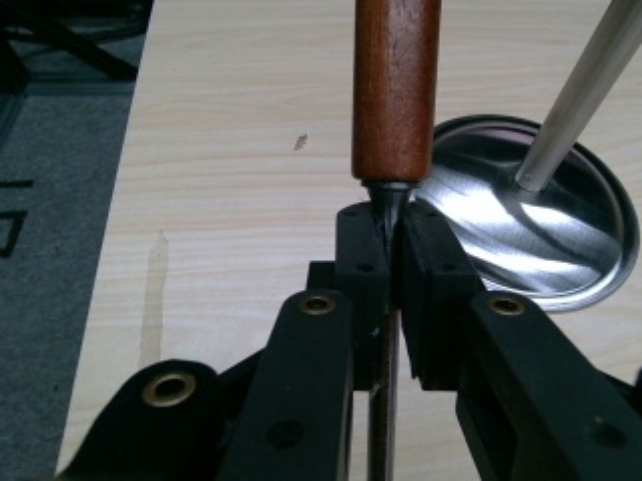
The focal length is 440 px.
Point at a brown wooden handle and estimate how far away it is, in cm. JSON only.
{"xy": [396, 35], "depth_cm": 9.0}
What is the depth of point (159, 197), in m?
0.252
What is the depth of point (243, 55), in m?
0.328
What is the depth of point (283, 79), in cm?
31.7
